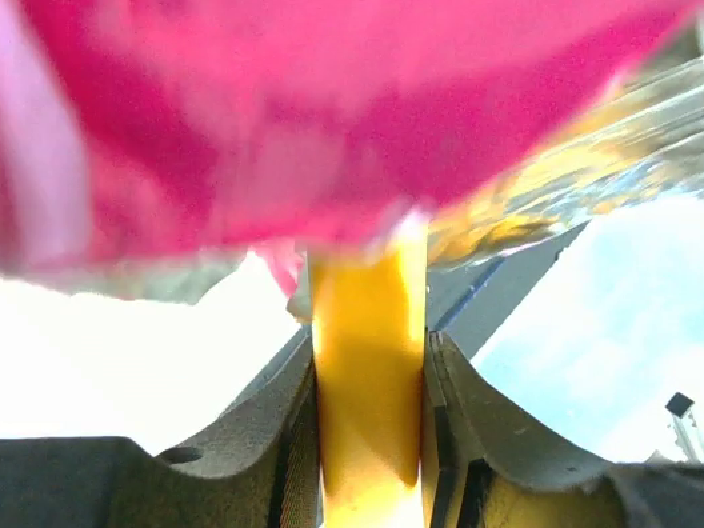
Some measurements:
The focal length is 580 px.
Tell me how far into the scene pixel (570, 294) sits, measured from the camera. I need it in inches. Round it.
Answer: 20 inches
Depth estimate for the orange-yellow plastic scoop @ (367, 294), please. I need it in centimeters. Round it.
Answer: 11 centimeters
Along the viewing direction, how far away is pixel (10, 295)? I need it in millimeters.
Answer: 272 millimeters
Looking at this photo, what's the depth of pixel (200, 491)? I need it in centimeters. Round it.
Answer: 4 centimeters
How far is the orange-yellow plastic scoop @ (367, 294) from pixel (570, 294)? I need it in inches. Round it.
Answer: 18 inches
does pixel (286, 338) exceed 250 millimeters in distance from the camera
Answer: yep
